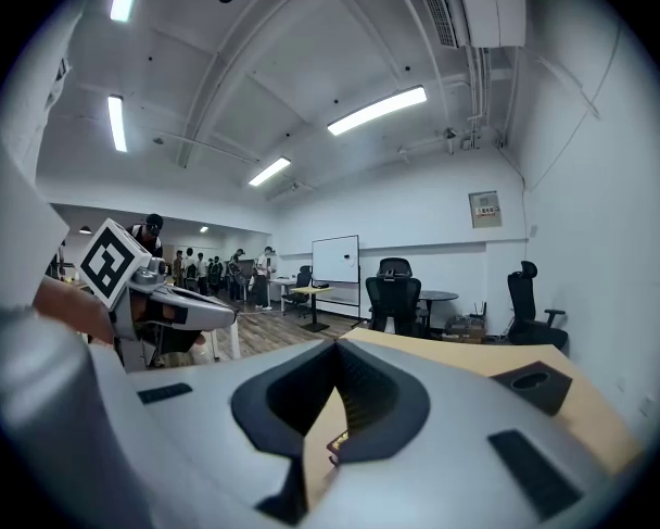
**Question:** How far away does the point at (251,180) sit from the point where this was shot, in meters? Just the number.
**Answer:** 2.901

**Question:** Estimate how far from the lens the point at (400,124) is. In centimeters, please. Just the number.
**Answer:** 187.8

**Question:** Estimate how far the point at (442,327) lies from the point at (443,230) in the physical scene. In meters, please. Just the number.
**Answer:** 1.547

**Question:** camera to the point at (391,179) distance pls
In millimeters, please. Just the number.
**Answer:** 2717

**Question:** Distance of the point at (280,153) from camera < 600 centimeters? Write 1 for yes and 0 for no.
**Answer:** 1

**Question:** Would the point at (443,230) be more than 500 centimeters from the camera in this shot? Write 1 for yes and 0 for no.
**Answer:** 0

